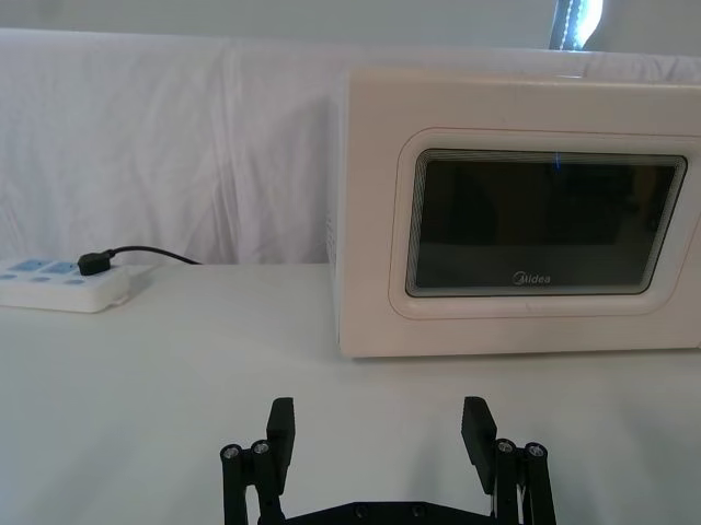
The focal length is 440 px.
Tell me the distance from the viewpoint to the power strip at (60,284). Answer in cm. 47.3 centimetres
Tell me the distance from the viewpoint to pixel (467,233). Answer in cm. 37.2 centimetres
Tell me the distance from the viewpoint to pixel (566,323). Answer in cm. 41.5 centimetres
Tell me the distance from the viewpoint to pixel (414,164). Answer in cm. 33.7 centimetres
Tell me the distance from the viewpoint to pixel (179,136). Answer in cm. 62.1 centimetres
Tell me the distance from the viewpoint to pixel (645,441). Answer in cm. 32.6 centimetres
